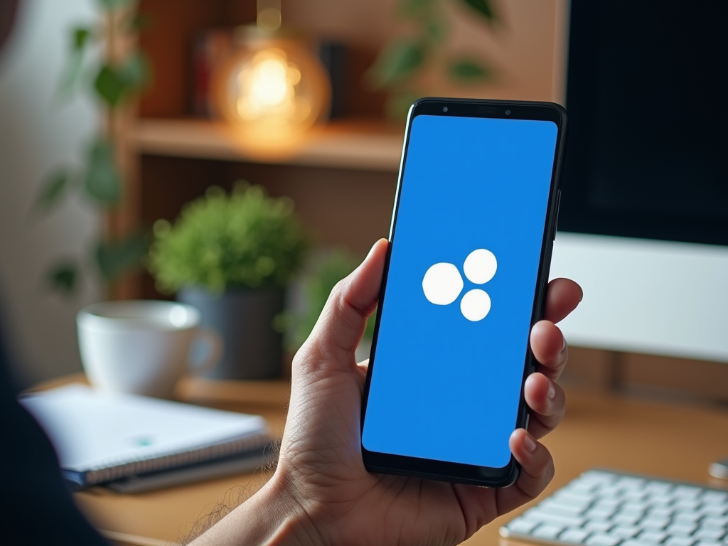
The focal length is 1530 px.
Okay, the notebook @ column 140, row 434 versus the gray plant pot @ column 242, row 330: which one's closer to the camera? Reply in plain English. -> When the notebook @ column 140, row 434 and the gray plant pot @ column 242, row 330 are compared by distance to the camera, the closer is the notebook.
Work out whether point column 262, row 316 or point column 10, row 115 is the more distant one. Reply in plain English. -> When point column 262, row 316 and point column 10, row 115 are compared by camera distance, the farther is point column 10, row 115.
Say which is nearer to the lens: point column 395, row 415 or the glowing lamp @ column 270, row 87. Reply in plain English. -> Weighing point column 395, row 415 against the glowing lamp @ column 270, row 87 for camera distance, the nearer is point column 395, row 415.
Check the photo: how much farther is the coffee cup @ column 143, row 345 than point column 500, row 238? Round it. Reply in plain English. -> Measured from the camera, the coffee cup @ column 143, row 345 sits behind point column 500, row 238 by 0.3 m.
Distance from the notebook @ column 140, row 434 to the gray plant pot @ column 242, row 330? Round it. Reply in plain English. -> A string stretched from the gray plant pot @ column 242, row 330 to the notebook @ column 140, row 434 would measure 0.2 m.
